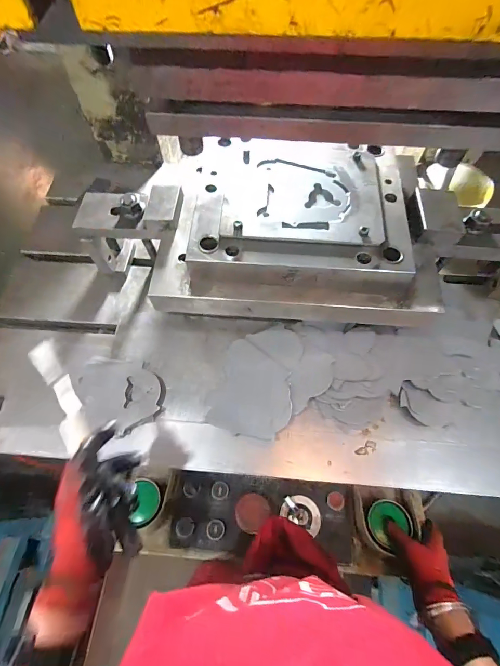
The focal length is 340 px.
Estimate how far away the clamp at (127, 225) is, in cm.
63.4
